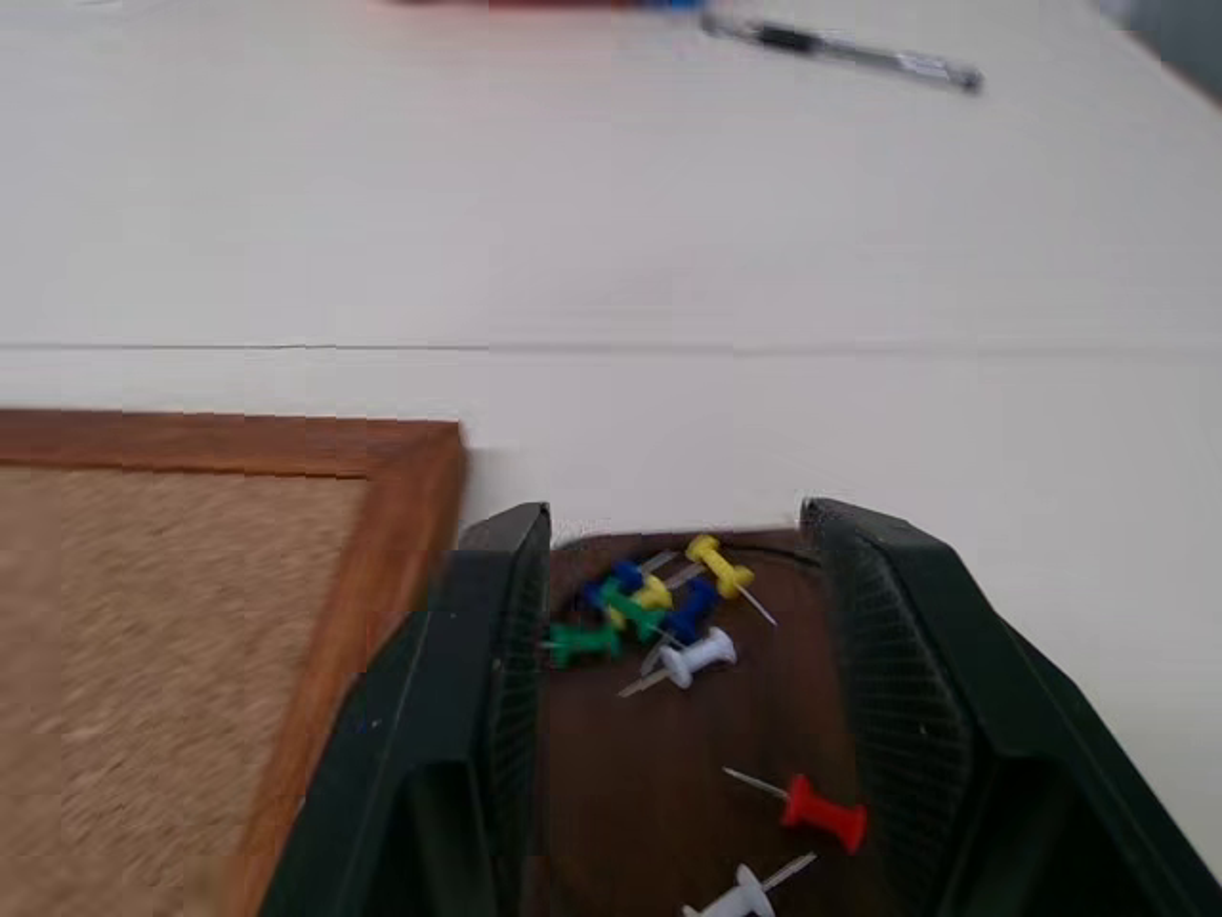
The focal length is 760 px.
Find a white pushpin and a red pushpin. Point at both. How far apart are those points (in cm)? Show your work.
White pushpin: at (680, 663), depth ≈ 14.7 cm
Red pushpin: at (808, 807), depth ≈ 12.8 cm
Offset in the image plane ≈ 2.8 cm
Depth offset = 14.7 − 12.8 = 1.9 cm
Total distance = √(offset in the image plane² + depth offset²) = √(2.8² + 1.9²) = 3.4 cm
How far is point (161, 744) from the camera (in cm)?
13.6
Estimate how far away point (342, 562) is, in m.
0.16
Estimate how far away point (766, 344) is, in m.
0.23
